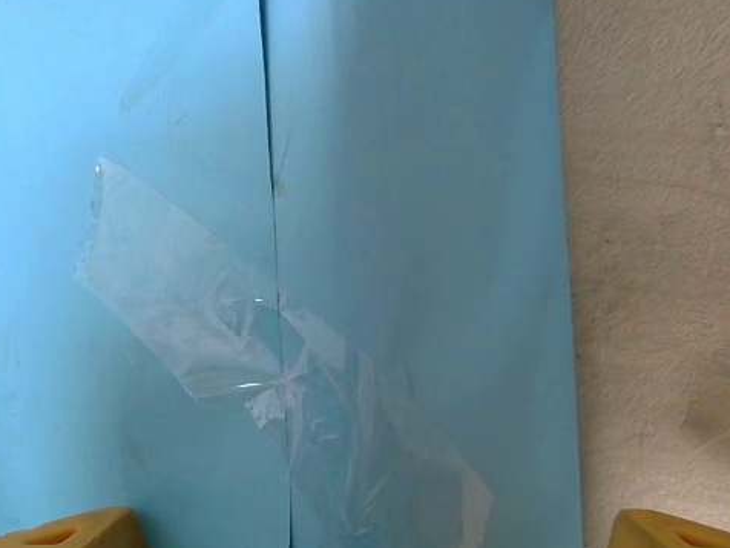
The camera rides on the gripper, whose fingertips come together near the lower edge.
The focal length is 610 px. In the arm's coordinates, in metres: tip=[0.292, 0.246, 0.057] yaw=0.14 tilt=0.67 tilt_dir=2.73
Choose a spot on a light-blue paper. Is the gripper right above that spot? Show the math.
Light-blue paper: at (302, 353)
Spot straight below the gripper: (476, 466)
Error right in the image ≈ -0.030 m
Error up in the image ≈ 0.023 m
Image right, in the arm's axes = (cos(yaw), sin(yaw)) = (cos(0.14), sin(0.14)) = (0.990, 0.140)
Image up, in the arm's axes = (-sin(yaw), cos(yaw)) = (-0.140, 0.990)
Move = error right · image right + error up · image up = -0.030 · (0.990, 0.140) + 0.023 · (-0.140, 0.990) = (-0.033, 0.019) m
New position = tip + move = (0.292, 0.246) + (-0.033, 0.019) = (0.259, 0.265) m
Length of the move = √((-0.033)² + 0.019²) = 0.038 m
Lined up (within 0.02 m)? 0.038 ≥ 0.02, so no
